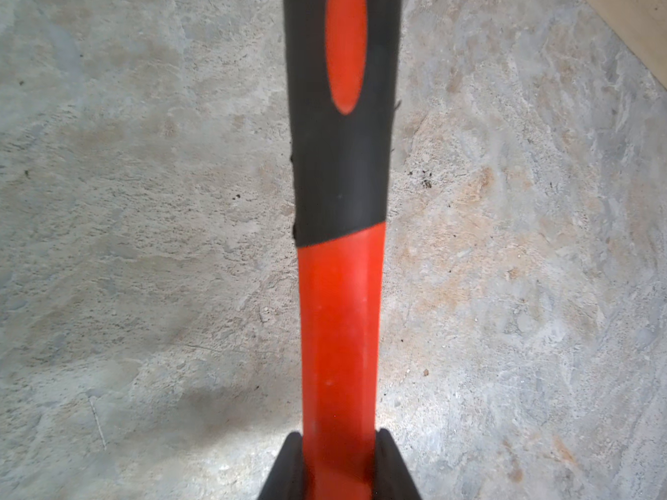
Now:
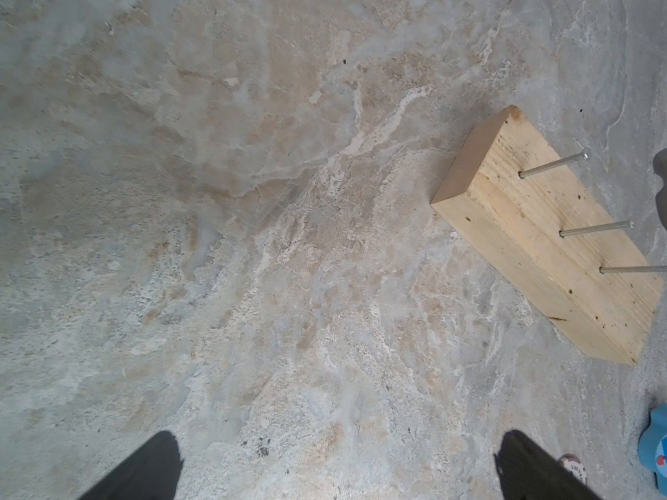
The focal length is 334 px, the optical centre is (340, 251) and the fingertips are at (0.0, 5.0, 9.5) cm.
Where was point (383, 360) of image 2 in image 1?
[523, 114]
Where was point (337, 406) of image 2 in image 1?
[486, 152]
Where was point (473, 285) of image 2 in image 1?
[600, 52]
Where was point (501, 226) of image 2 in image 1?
out of view
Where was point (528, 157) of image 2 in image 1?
out of view
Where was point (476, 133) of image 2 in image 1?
out of view
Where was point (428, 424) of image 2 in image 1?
[567, 181]
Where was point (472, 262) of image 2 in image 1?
[597, 29]
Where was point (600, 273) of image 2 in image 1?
out of view
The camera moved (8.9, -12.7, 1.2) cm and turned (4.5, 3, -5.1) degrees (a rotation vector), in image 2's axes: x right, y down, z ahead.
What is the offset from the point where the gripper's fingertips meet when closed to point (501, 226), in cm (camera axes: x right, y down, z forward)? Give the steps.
Same point in image 1: out of view, so can't triangulate
Depth ≈ 22.8 cm
Right of the camera = (x - centre x) × depth / focal length = (501 - 340) × 22.8 / 334 = 11.0 cm
Down from the camera = (y - centre y) × depth / focal length = (226 - 251) × 22.8 / 334 = -1.7 cm
From the fingertips = (right, down, depth) - fingertips = (11.0, -1.7, 22.8) - (0.0, 5.0, 9.5) = (11.0, -6.7, 13.3) cm
Would closing now pinch that exact spot? no
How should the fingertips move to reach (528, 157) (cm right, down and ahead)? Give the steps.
Same point in image 1: out of view, so can't triangulate
Depth ≈ 24.4 cm
Right of the camera ≈ 13.8 cm
Down from the camera ≈ -6.4 cm
From the fingertips = (right, down, depth) - fingertips = (13.8, -6.4, 24.4) - (0.0, 5.0, 9.5) = (13.8, -11.4, 14.9) cm
Would closing now pinch that exact spot? no
